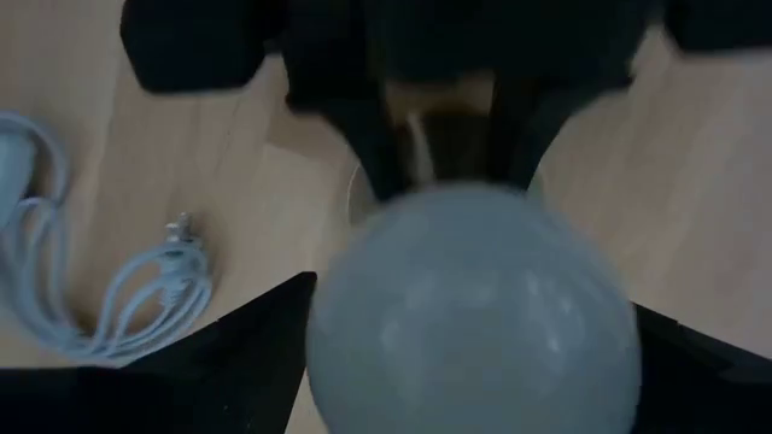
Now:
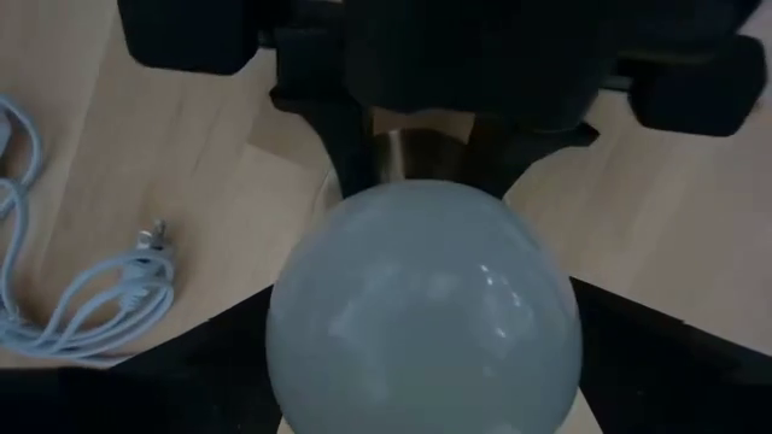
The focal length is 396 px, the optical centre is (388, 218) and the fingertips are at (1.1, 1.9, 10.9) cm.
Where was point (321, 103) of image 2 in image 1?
[339, 97]
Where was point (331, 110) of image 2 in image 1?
[350, 103]
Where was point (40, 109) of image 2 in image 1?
[58, 125]
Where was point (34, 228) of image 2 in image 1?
[73, 240]
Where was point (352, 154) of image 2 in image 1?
[377, 145]
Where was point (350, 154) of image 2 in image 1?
[374, 145]
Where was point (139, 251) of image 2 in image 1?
[170, 243]
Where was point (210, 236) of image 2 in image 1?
[238, 228]
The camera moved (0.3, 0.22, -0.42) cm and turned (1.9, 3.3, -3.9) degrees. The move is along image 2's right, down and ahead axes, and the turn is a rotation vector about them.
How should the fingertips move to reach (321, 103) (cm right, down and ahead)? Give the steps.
In image 1: (339, 97)
Lens distortion: small
With the camera's turn undone = (339, 97) rotated by (-1.9, -3.3, 3.9) degrees = (324, 106)
Parallax in x = 324 - 321 = 3 px, too small to triangulate
Estimated depth: about 13.7 cm
Right of the camera = (x - centre x) * depth / focal length = (321 - 388) * 13.7 / 396 = -2.3 cm
Down from the camera = (y - centre y) * depth / focal length = (103 - 218) * 13.7 / 396 = -4.0 cm
From the fingertips = (right, down, depth) - fingertips = (-2.3, -4.0, 13.7) - (1.1, 1.9, 10.9) = (-3.4, -5.9, 2.8) cm
Between the fingers? no
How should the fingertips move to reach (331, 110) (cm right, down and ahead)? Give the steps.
In image 1: (350, 103)
Lens distortion: small
With the camera's turn undone = (350, 103) rotated by (-1.9, -3.3, 3.9) degrees = (335, 113)
Parallax in x = 335 - 331 = 4 px, too small to triangulate
Estimated depth: about 14.0 cm
Right of the camera = (x - centre x) * depth / focal length = (331 - 388) * 14.0 / 396 = -2.0 cm
Down from the camera = (y - centre y) * depth / focal length = (110 - 218) * 14.0 / 396 = -3.8 cm
From the fingertips = (right, down, depth) - fingertips = (-2.0, -3.8, 14.0) - (1.1, 1.9, 10.9) = (-3.1, -5.7, 3.1) cm
Between the fingers? no
